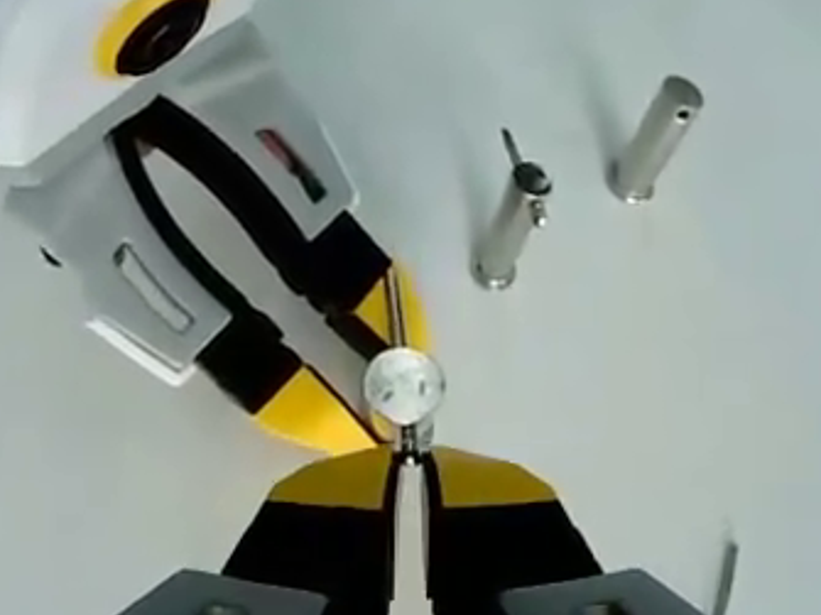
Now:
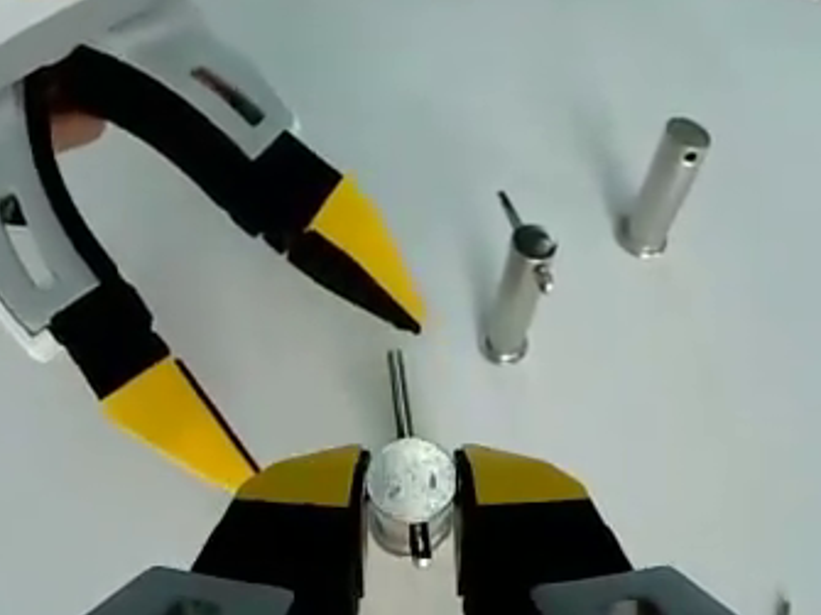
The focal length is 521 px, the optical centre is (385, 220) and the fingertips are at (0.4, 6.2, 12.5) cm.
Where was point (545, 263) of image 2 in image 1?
[540, 199]
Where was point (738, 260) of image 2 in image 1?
[720, 217]
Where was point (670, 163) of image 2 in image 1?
[664, 118]
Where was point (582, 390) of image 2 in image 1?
[562, 320]
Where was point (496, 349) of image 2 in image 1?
[486, 273]
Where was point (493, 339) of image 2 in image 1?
[484, 264]
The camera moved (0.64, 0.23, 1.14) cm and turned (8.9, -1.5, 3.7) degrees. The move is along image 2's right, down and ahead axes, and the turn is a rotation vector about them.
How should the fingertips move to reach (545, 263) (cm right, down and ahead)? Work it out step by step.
In image 1: (540, 199)
Lens distortion: too large to triangulate
Depth ≈ 14.1 cm
Right of the camera ≈ 4.5 cm
Down from the camera ≈ 1.2 cm
Offset = (right, down, depth) - fingertips = (4.5, 1.2, 14.1) - (0.4, 6.2, 12.5) = (4.1, -5.0, 1.6) cm
Would the fingertips close on that exact spot? no
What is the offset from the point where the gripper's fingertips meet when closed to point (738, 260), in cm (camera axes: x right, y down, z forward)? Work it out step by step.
In image 1: (720, 217)
Lens distortion: too large to triangulate
Depth ≈ 21.1 cm
Right of the camera ≈ 17.2 cm
Down from the camera ≈ 2.0 cm
Offset = (right, down, depth) - fingertips = (17.2, 2.0, 21.1) - (0.4, 6.2, 12.5) = (16.8, -4.2, 8.6) cm
Would the fingertips close on that exact spot? no
